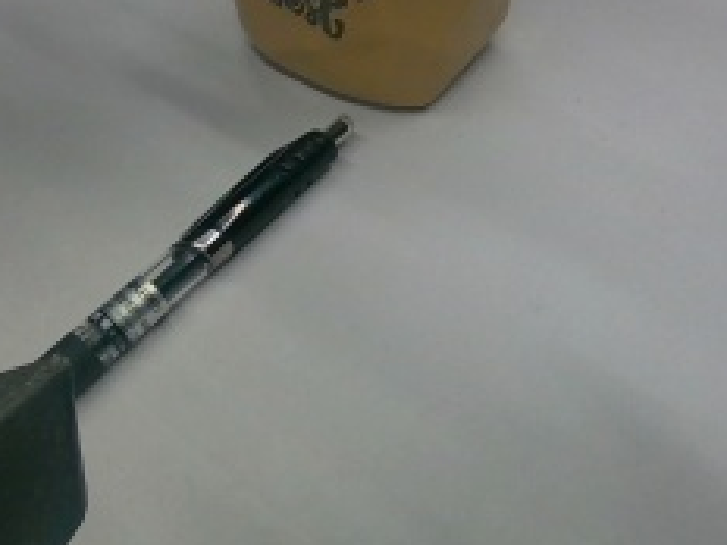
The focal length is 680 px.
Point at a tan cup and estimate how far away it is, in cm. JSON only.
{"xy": [374, 29], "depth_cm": 18.1}
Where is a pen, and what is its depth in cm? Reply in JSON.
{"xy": [104, 336], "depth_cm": 15.8}
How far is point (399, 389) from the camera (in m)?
0.16
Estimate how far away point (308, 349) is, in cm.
16.3
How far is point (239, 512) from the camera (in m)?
0.14
